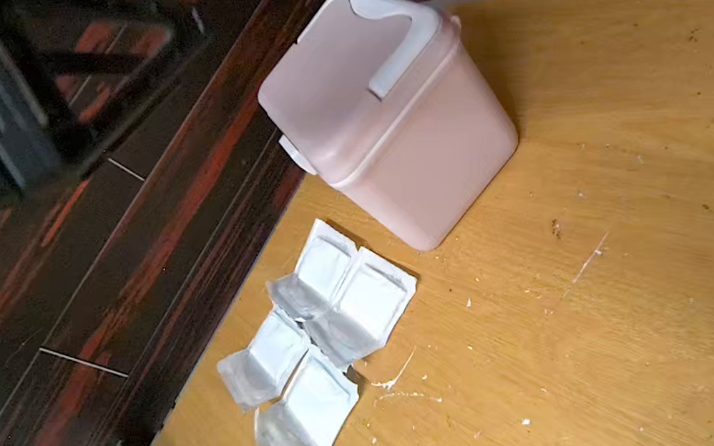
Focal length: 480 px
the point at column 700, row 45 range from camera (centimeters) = 37.1
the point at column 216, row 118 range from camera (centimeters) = 69.7
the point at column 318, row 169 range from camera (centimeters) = 38.8
